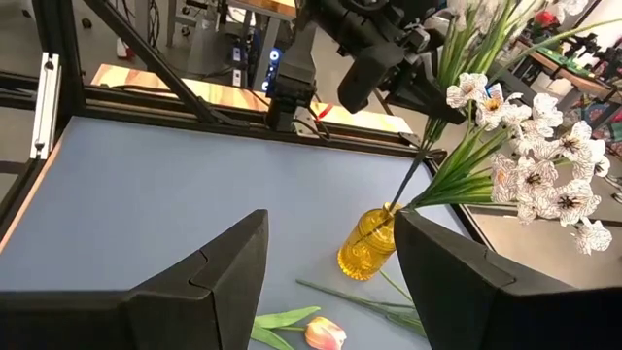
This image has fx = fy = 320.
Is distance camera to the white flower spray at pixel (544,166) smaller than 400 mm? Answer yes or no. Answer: Yes
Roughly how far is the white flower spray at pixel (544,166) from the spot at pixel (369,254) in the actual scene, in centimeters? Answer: Somewhere around 25 cm.
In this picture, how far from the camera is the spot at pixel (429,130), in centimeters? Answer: Around 33 cm.
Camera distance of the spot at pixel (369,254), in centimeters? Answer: Maybe 43 cm.
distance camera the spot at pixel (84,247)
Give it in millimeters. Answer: About 377 mm from the camera.
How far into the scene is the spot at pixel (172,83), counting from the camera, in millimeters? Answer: Roughly 528 mm from the viewpoint.
